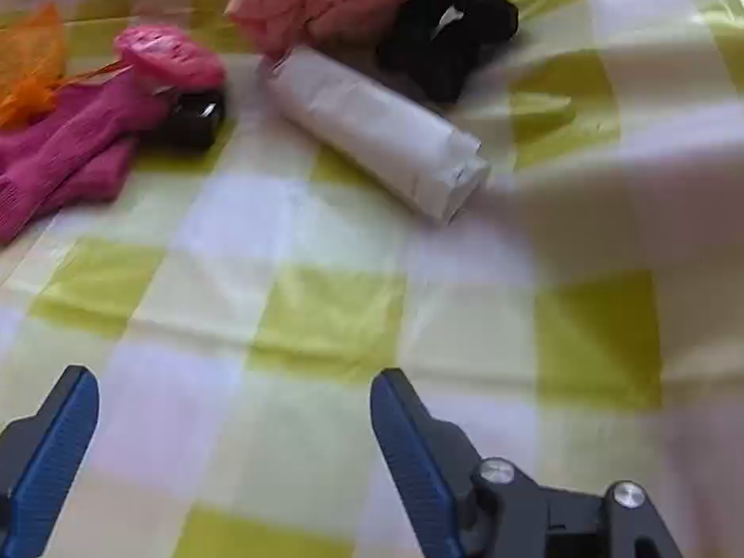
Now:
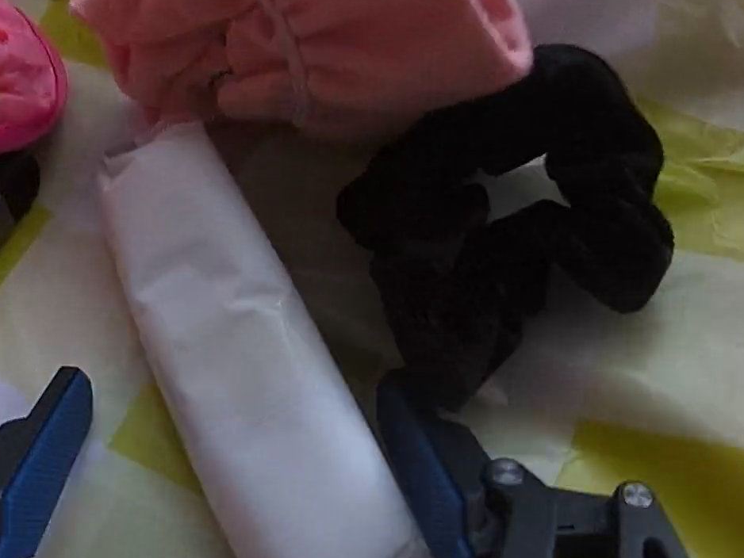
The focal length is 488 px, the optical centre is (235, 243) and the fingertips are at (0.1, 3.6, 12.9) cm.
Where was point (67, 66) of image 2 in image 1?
[216, 57]
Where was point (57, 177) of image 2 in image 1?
[233, 104]
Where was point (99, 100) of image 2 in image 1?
[241, 68]
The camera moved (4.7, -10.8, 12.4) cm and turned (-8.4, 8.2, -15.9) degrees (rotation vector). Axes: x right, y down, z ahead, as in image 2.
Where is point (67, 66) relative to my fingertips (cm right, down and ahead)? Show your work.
Same point in image 1: (216, 57)
Lens distortion: too large to triangulate
Depth ≈ 16.2 cm
Right of the camera ≈ -6.1 cm
Down from the camera ≈ -6.4 cm
Offset = (right, down, depth) - fingertips = (-6.1, -6.4, 16.2) - (0.1, 3.6, 12.9) = (-6.2, -10.0, 3.3) cm
If I closed now, would that point be between the fingertips? no
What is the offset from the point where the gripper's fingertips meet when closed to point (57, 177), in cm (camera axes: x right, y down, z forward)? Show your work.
Same point in image 1: (233, 104)
Lens distortion: small
Corrected for the turn = (233, 104) rotated by (8.4, -8.2, 15.9) degrees = (212, 18)
Shift in y = 18 - 177 = -159 px
Pixels from centre = 18 - 243 = -225 px
Depth = (focal length × move down - pixels from centre × move ahead) / shift = (488 × (-10.8) - (-225) × 12.4) / (-159) = (-5270.4 - (-2790)) / (-159) = -2480.4 / (-159) = 15.6 cm
Right of the camera ≈ -6.0 cm
Down from the camera ≈ -2.2 cm
Offset = (right, down, depth) - fingertips = (-6.0, -2.2, 15.6) - (0.1, 3.6, 12.9) = (-6.1, -5.8, 2.7) cm
If I closed now, would that point be between the fingertips? no
